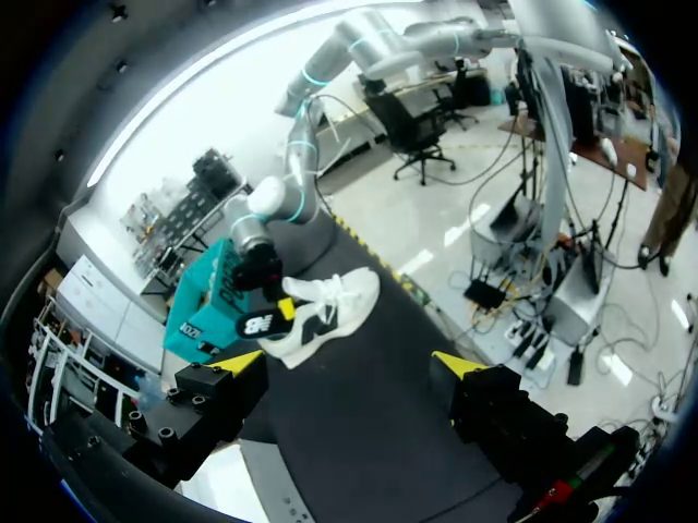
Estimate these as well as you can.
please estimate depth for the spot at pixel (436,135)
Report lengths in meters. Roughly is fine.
1.7 meters

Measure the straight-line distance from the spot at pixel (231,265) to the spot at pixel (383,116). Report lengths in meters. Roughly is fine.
1.7 meters

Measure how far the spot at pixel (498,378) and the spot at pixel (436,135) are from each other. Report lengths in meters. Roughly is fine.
2.2 meters

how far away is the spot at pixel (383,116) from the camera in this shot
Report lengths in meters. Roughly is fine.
1.6 meters

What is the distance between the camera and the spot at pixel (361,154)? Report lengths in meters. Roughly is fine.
3.4 meters

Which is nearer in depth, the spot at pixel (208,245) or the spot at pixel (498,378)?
the spot at pixel (498,378)

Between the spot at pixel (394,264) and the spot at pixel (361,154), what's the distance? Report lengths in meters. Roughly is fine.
2.5 meters

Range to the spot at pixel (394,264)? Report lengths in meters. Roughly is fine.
1.6 meters

